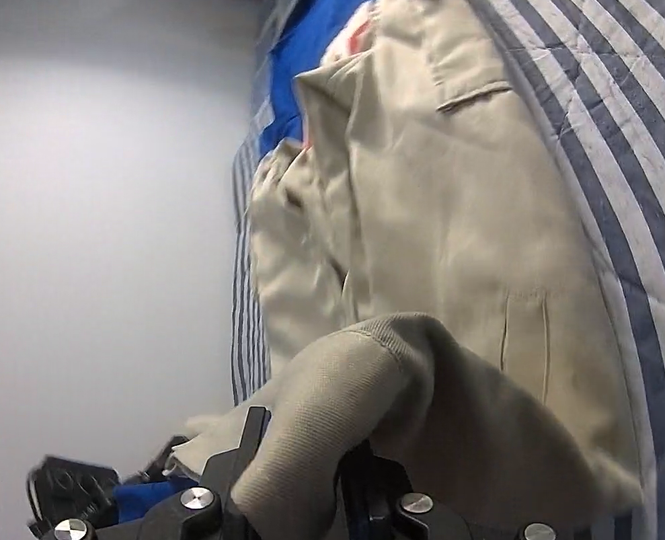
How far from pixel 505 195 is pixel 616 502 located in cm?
12.9

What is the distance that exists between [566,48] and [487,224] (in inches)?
4.11

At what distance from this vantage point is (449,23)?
214mm

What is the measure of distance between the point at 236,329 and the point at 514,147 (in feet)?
1.565

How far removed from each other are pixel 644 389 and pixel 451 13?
0.733 feet

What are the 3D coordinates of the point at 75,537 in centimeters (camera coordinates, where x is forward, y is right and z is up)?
(5.5, -4.7, -4.9)

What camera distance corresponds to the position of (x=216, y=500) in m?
0.073

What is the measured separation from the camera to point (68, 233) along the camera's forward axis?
52.4 centimetres

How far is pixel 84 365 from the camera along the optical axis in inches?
18.54

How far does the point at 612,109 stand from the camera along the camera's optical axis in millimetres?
142

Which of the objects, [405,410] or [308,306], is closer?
[405,410]

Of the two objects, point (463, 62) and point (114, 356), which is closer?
point (463, 62)

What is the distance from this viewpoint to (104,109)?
0.631 m

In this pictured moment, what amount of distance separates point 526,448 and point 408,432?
0.145ft

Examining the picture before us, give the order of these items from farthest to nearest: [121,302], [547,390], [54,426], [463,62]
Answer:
[121,302] → [54,426] → [463,62] → [547,390]

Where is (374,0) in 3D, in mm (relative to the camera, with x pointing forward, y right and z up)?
(300, 40, 228)

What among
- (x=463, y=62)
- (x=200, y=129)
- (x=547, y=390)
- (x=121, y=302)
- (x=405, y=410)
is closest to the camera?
(x=405, y=410)

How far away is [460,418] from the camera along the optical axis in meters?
0.110

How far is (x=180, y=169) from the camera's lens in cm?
66.4

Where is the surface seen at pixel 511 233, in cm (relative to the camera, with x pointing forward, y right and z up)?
(16.3, 7.4, 1.6)

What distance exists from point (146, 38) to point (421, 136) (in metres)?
0.813

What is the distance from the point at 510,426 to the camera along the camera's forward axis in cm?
11.1

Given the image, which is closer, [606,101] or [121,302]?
[606,101]
